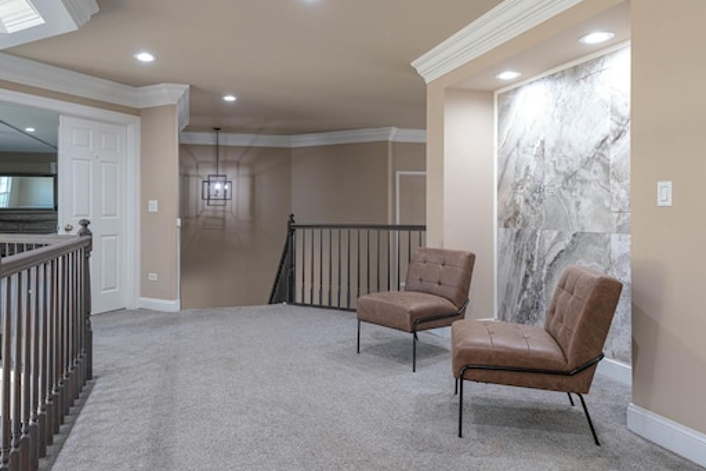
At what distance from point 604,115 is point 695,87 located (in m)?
1.22

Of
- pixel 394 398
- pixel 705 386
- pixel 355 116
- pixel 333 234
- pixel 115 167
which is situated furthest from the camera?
pixel 333 234

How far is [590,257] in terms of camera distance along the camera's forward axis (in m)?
3.48

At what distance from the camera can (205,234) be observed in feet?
27.0

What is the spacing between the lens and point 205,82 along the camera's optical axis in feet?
16.7

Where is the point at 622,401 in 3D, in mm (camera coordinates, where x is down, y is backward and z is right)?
(960, -2881, 1558)

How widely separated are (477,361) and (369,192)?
5767mm

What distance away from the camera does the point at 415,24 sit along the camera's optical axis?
3.56 metres

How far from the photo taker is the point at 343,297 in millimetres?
8309

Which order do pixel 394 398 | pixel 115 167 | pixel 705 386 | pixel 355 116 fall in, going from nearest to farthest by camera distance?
pixel 705 386, pixel 394 398, pixel 115 167, pixel 355 116

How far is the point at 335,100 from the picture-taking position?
19.4 ft

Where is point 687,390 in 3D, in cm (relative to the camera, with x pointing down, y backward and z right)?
(68, -219, 147)

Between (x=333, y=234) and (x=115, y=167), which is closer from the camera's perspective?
(x=115, y=167)

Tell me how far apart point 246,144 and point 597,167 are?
20.2ft

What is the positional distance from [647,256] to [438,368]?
1.60 m

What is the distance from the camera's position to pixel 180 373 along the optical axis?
332cm

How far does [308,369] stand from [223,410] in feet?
2.78

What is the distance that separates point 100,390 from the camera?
2.97 meters

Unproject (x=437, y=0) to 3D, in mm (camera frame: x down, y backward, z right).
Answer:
(-1518, -3178, 543)

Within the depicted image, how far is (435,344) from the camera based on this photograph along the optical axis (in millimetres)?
4144

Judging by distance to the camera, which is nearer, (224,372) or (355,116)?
(224,372)

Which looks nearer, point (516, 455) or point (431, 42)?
point (516, 455)

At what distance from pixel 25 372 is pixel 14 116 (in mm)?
5331
